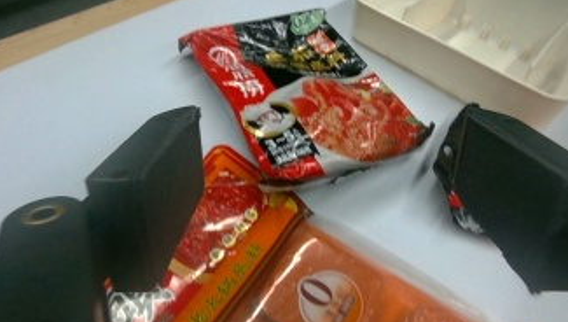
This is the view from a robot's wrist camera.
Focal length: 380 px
the depth at the surface at (290,233)?
(A) 134 mm
(B) 238 mm
=> B
the depth at the surface at (285,249)?
(A) 231 mm
(B) 434 mm
(C) 814 mm
(D) 123 mm
=> A
the depth at the surface at (514,37)?
(A) 396 mm
(B) 610 mm
=> A
the depth at the surface at (32,221)?
(A) 70 mm
(B) 102 mm
=> A
the depth at the surface at (415,301)?
(A) 423 mm
(B) 216 mm
(C) 56 mm
(D) 110 mm
=> B
the depth at the surface at (67,200)?
(A) 75 mm
(B) 24 mm
(C) 35 mm
(D) 52 mm
=> A
